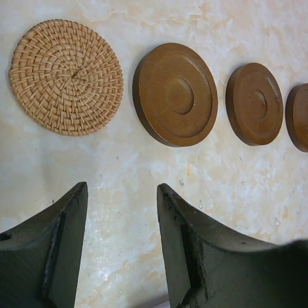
I'd like to know the width of the woven tan coaster at [66, 76]. (in cm)
=> 9.5 cm
Please report the distance between the lens and the woven tan coaster at [66, 76]. (in cm)
=> 21.3 cm
